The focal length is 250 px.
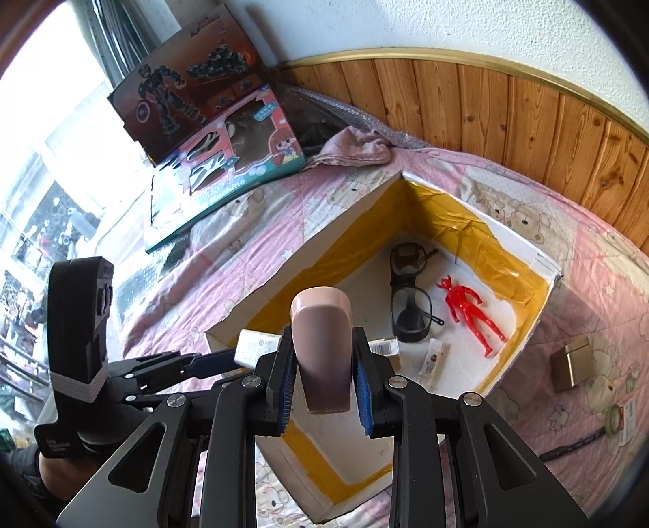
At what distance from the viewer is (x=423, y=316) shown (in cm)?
29.2

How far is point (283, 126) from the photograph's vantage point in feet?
1.633

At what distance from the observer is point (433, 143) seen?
1.513 ft

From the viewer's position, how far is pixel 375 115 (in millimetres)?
508

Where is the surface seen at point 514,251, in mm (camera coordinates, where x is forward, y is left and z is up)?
(203, -200, 18)

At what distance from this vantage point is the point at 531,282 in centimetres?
20.0

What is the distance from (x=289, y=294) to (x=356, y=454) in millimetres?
216

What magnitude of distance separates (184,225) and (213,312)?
254mm

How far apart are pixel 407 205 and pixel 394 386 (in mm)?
296

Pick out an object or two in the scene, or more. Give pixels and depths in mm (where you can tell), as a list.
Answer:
- white power adapter [255, 349]: 178 mm
- gold cube [573, 363]
- tag [629, 422]
- crumpled cloth [353, 148]: 497 mm
- pink oblong case [322, 345]: 95 mm
- white cardboard box [353, 219]: 292 mm

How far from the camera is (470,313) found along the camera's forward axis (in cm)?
27.3

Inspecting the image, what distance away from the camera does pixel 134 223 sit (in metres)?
0.718

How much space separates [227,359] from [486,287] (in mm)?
321

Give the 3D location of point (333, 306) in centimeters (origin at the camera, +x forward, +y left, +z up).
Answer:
(9.3, -0.5, -1.4)

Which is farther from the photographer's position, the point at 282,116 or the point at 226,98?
the point at 226,98

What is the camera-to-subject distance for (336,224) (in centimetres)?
28.2

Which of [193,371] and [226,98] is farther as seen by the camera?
[226,98]

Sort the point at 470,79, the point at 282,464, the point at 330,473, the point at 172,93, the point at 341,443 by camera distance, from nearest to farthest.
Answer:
the point at 282,464 → the point at 330,473 → the point at 341,443 → the point at 470,79 → the point at 172,93
